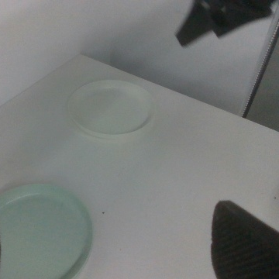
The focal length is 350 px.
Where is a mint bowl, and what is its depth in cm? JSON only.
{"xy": [39, 240], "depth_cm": 56.8}
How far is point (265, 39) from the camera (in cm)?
76.2
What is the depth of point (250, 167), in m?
0.649
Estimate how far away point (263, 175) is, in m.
0.636
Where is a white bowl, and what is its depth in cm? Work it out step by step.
Pixel: (109, 109)
Edge pixels: (67, 107), (152, 107)
Apparent span = 152 - 67 = 85 px
Actual span ~ 18.6 cm
Depth = focal length * actual span / apparent span = 350 * 18.6 / 85 = 76.6 cm
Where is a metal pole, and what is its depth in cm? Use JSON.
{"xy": [268, 54], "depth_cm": 79.8}
